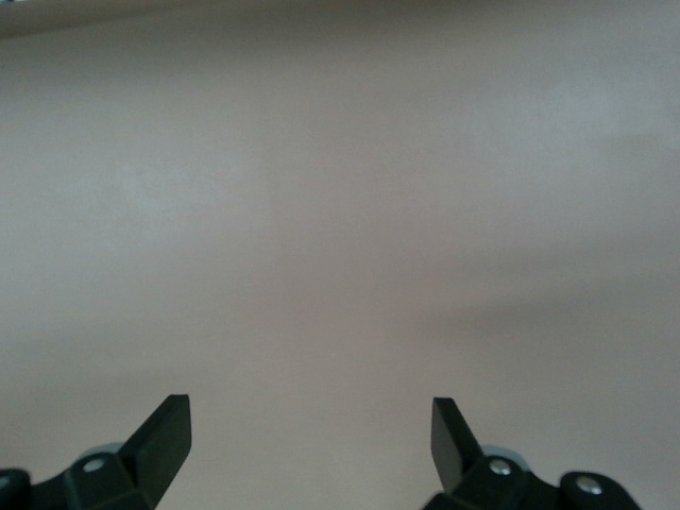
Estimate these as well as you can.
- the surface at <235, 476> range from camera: 62.8 cm
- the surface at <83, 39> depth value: 55.2 cm
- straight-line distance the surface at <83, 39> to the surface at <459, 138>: 52.9 cm
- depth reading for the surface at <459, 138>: 56.4 cm
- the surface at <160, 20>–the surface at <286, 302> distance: 41.9 cm
